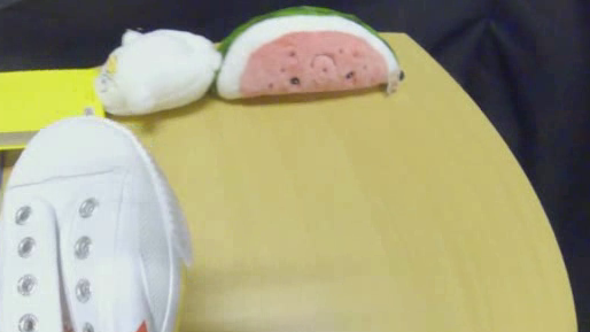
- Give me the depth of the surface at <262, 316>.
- Close to 35.5 cm.
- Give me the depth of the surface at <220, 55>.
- Close to 52.7 cm.
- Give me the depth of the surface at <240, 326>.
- Close to 34.4 cm.
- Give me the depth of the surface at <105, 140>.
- Close to 14.1 cm.
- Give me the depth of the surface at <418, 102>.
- Close to 64.7 cm.
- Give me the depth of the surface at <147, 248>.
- Close to 12.2 cm.
